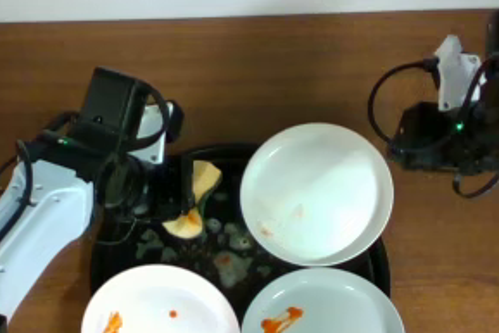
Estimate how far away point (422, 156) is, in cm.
80.4
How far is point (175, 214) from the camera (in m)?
0.801
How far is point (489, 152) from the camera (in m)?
0.775
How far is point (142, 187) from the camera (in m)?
0.780
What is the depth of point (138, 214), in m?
0.818
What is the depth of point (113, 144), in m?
0.709
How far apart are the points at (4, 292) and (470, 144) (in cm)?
48.8
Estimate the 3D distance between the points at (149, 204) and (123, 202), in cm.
4.1
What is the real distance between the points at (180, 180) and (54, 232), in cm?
23.0
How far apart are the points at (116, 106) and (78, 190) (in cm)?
12.1
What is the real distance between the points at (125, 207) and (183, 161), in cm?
8.0
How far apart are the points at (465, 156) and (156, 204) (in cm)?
31.5
